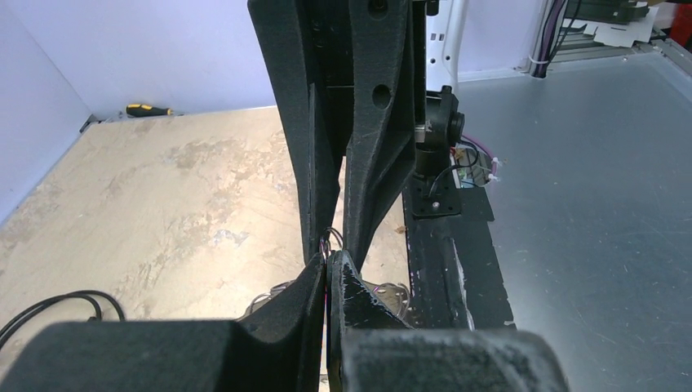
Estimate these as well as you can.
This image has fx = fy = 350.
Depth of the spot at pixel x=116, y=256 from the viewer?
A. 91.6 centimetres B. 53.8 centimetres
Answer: B. 53.8 centimetres
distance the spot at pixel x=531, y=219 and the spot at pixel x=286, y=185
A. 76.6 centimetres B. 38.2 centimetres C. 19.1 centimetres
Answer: B. 38.2 centimetres
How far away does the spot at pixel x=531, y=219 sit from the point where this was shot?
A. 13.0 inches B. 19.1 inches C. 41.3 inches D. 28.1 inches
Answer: B. 19.1 inches
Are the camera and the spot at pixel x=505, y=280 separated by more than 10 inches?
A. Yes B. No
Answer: A. Yes
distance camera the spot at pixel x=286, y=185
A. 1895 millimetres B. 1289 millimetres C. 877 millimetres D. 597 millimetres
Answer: D. 597 millimetres
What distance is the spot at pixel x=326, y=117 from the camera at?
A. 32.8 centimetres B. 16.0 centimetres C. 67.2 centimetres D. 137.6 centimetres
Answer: B. 16.0 centimetres
